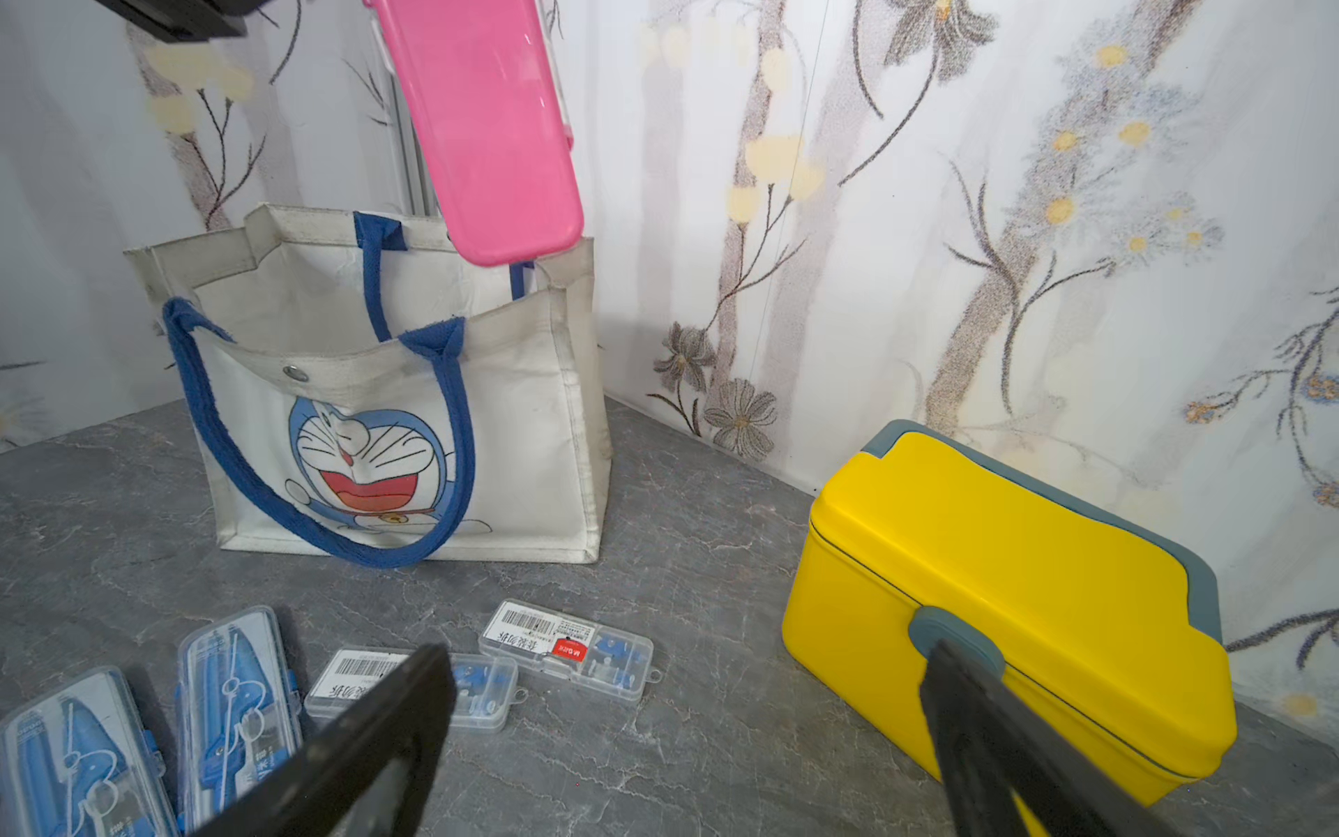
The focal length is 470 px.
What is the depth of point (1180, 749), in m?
0.206
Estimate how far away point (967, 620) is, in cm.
25.6
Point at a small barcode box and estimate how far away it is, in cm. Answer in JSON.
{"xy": [565, 646], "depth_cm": 34.7}
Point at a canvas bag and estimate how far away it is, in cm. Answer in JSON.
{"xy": [392, 376], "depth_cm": 27.4}
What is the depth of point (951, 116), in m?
0.391
